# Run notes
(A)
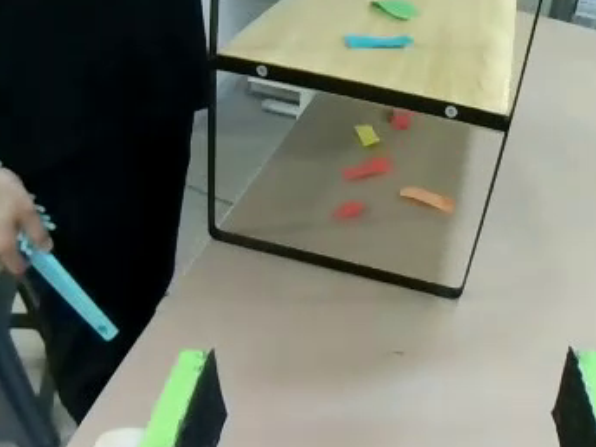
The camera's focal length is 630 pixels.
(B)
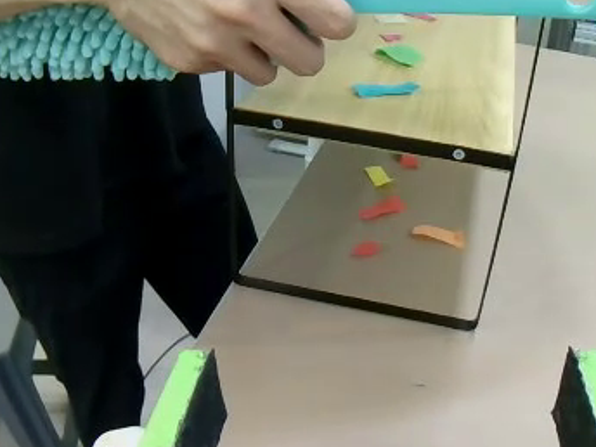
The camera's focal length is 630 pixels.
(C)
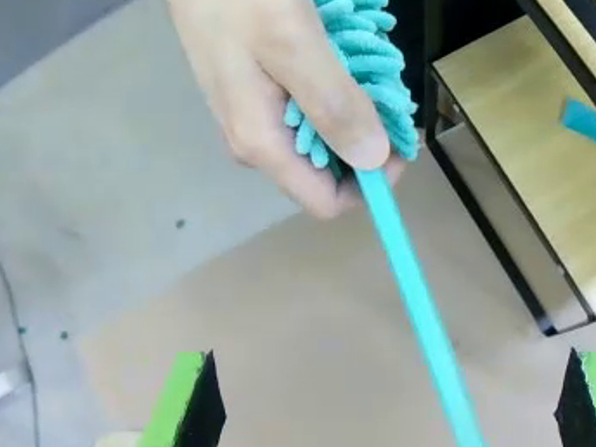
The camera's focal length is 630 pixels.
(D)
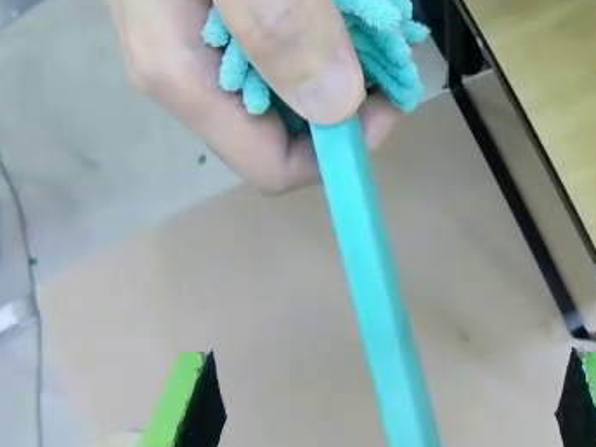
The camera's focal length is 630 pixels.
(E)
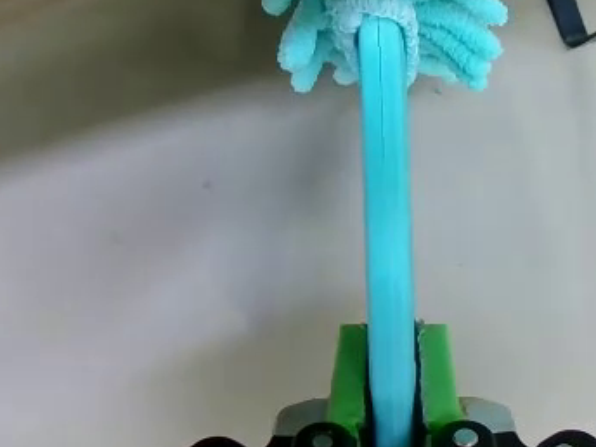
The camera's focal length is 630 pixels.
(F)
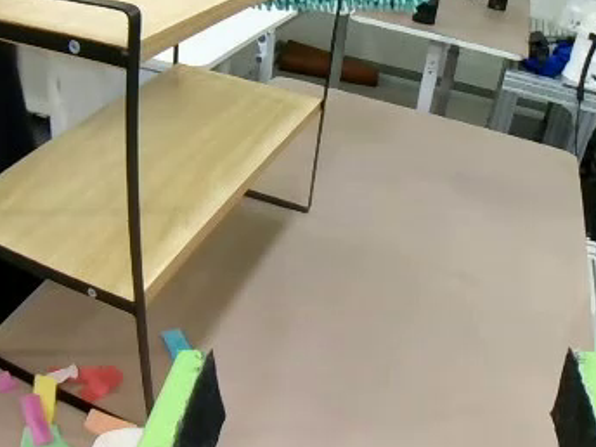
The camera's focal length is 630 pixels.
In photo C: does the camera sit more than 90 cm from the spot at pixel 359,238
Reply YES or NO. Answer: NO.
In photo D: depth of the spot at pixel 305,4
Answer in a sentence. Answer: That's 12.8 cm.
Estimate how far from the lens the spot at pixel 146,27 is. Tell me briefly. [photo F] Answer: 35.4 cm from the camera.
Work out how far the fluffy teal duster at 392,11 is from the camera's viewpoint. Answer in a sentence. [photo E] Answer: That's 12.4 cm.
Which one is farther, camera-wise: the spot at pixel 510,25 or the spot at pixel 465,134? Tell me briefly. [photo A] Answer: Probably the spot at pixel 465,134.
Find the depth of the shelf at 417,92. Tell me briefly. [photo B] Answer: Close to 47.6 cm.
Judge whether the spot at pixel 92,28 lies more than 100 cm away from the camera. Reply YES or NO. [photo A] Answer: NO.
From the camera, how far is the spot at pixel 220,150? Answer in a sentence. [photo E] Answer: I'd say 22.2 cm.
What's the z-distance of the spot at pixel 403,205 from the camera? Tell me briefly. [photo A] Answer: Depth: 56.6 cm.
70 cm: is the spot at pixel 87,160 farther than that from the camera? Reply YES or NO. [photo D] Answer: YES.
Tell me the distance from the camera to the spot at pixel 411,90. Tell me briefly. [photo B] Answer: About 47.5 cm.
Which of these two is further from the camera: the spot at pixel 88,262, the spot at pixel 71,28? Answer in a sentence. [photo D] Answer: I think the spot at pixel 71,28.
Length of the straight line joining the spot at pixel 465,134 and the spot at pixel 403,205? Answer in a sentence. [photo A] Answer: It comes to 16.4 cm.
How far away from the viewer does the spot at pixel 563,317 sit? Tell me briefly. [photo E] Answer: 22.6 cm.
